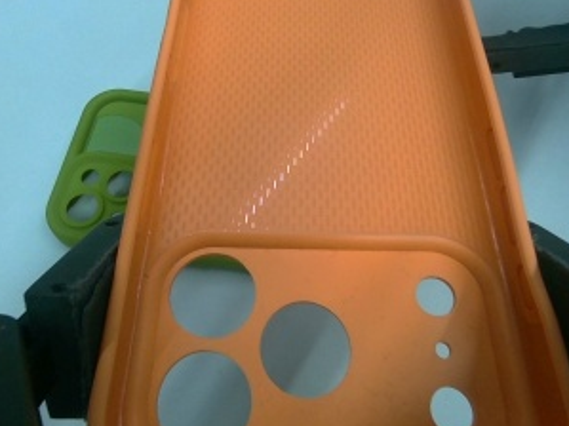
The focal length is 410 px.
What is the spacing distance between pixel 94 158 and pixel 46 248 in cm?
4.2

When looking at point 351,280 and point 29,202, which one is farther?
point 29,202

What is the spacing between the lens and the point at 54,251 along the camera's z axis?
169mm

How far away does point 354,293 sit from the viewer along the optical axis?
0.078 metres

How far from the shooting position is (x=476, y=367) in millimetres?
74

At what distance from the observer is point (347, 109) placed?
0.327 ft

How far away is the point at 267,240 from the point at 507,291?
46 millimetres

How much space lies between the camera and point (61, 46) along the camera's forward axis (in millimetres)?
211

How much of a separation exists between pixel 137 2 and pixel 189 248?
0.201 m

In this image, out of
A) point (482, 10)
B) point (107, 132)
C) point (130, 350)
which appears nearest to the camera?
point (130, 350)

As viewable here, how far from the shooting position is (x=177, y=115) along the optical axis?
0.312 ft

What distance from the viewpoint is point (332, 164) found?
92mm

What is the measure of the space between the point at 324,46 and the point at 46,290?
0.291 ft

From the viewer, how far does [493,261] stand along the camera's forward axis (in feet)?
0.268

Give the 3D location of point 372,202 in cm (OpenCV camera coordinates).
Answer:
(1.8, -0.2, 8.7)

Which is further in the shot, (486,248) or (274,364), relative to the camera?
(274,364)

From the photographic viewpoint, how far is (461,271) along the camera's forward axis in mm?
81

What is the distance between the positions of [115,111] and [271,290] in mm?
143

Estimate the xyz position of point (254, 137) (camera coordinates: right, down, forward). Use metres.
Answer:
(-0.007, -0.017, 0.094)

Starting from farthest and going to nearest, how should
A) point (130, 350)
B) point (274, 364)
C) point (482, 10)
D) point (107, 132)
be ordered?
point (482, 10) > point (107, 132) > point (274, 364) > point (130, 350)

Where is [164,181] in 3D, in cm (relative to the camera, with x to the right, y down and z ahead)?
(-2.5, -0.7, 8.7)

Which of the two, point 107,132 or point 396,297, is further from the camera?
point 107,132
